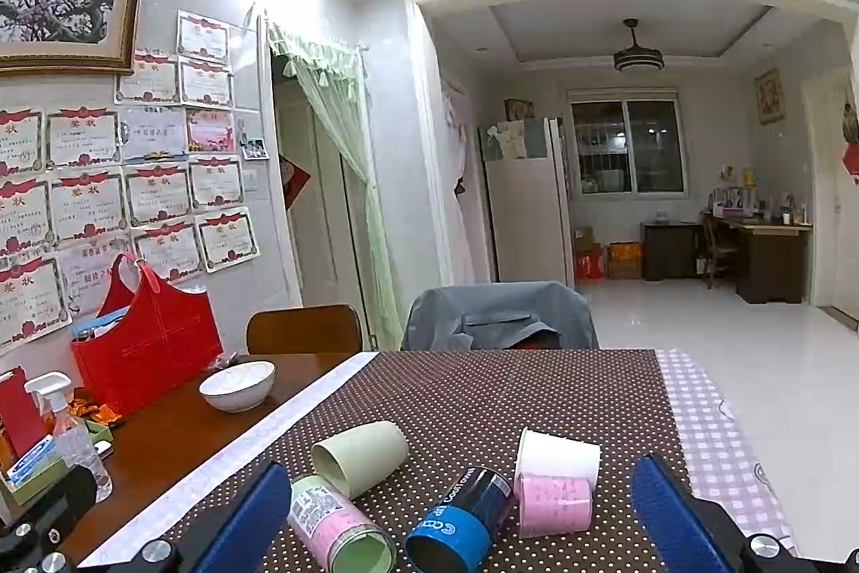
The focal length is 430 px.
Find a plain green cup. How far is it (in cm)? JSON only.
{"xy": [364, 455], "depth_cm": 46.3}
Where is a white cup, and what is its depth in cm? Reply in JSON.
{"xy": [554, 455], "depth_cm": 41.5}
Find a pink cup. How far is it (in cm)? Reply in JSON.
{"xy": [554, 503], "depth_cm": 35.9}
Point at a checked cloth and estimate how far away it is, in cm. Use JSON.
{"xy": [715, 438], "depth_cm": 47.4}
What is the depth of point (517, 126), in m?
3.492
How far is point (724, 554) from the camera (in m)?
0.065
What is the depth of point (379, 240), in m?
2.452
